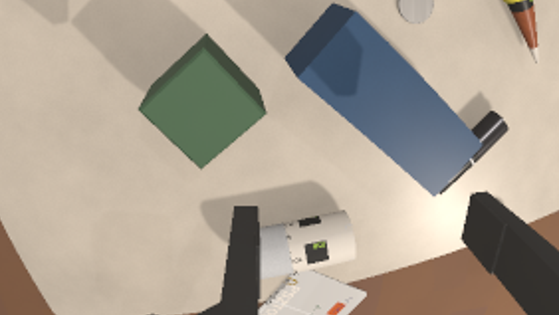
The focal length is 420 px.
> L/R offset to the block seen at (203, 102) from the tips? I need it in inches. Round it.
2 in left
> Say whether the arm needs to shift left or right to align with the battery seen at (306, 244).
Left
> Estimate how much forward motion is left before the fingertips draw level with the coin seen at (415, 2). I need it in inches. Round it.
3 in
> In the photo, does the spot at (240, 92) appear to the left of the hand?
Yes
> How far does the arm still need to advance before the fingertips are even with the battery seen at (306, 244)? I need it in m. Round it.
0.05 m
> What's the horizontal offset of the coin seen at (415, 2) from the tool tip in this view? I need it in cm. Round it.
4 cm right
